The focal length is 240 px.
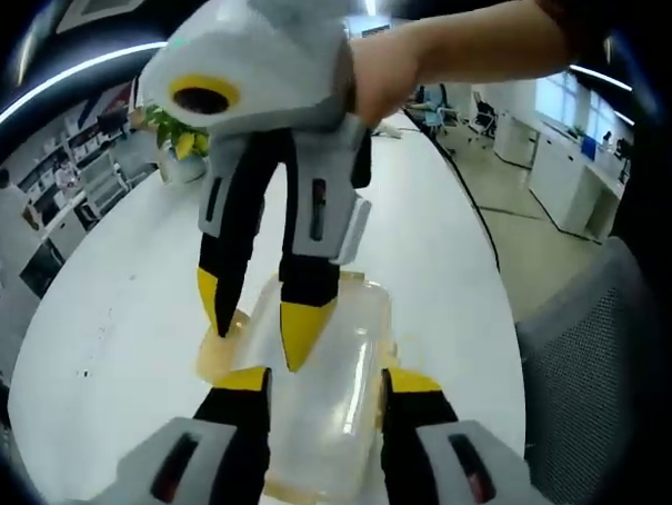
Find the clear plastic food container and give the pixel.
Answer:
(319, 402)

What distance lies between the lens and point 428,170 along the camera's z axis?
0.50 m

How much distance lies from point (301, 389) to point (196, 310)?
0.575 ft

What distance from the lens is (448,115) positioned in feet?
7.23

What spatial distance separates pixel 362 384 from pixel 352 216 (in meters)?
0.17

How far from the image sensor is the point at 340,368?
205mm

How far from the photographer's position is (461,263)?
29.3 cm

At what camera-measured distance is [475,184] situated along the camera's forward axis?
2222 millimetres

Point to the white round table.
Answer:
[120, 328]

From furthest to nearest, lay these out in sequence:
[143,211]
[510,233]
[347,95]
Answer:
[510,233] > [143,211] > [347,95]

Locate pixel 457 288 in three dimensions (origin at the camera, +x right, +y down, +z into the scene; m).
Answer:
(0.152, 0.044, 0.263)

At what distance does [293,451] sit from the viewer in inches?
5.80

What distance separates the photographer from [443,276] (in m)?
0.28

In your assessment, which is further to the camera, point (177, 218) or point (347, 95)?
point (177, 218)

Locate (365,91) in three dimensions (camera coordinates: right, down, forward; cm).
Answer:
(1.5, -7.9, 9.5)

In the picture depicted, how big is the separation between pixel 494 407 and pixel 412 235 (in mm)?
260

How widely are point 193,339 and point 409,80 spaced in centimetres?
32.1

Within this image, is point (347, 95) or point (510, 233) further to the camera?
point (510, 233)

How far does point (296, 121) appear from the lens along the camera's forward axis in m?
0.09
